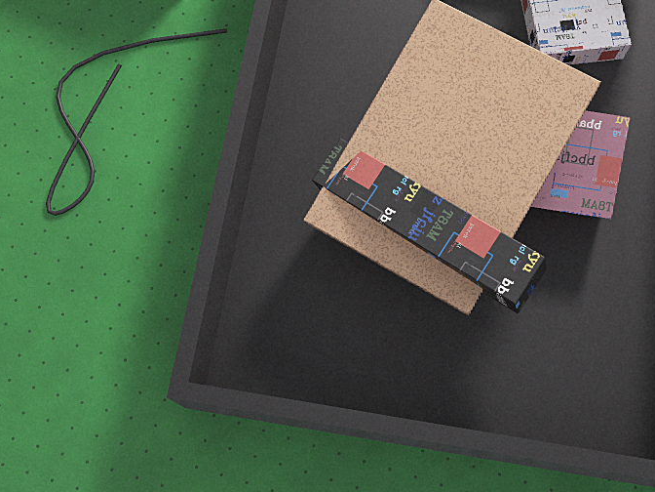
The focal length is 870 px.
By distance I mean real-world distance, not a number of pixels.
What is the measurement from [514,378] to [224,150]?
0.299 m

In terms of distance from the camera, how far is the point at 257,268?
29.38 inches

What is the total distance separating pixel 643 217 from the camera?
75.0cm

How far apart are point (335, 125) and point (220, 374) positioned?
241 millimetres

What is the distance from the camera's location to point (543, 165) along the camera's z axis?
669 millimetres

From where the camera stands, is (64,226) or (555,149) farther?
(64,226)

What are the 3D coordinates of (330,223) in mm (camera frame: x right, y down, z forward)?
(3, -18, 690)

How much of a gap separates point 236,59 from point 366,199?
0.216 m

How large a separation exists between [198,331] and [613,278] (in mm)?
350

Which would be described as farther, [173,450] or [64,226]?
[64,226]

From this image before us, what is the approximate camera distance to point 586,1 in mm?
781

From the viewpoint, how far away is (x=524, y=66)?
68.2cm

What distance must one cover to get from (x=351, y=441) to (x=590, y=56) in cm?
40.1

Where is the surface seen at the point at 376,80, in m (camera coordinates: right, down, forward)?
(0.045, -0.150, 0.794)

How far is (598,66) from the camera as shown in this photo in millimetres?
792

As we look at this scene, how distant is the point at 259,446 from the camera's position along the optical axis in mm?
707

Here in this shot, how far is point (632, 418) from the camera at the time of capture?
702mm

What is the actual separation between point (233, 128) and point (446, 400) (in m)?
0.280

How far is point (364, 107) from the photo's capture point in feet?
2.579

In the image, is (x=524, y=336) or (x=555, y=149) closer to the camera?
(x=555, y=149)

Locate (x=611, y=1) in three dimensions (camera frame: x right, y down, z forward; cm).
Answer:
(25.6, -22.0, 78.0)
